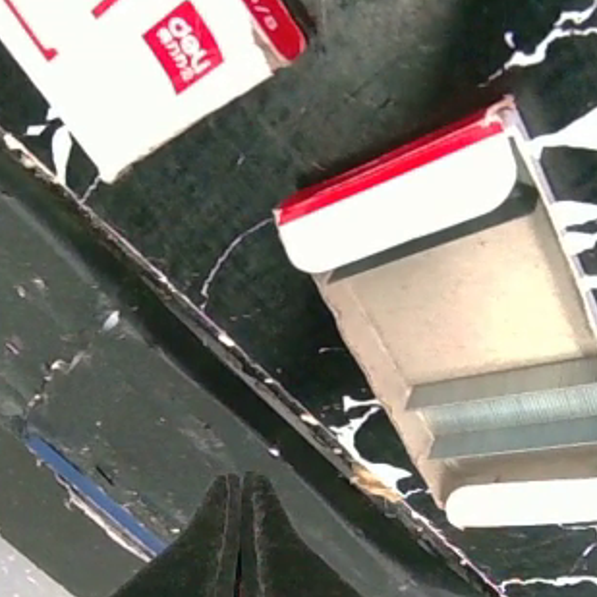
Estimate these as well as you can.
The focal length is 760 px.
> Tell me if the open tray at pixel column 404, row 211 is wider than 92 millimetres. If something is missing from the image, reply "null".
No
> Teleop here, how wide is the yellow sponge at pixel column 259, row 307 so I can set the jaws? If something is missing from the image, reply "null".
null
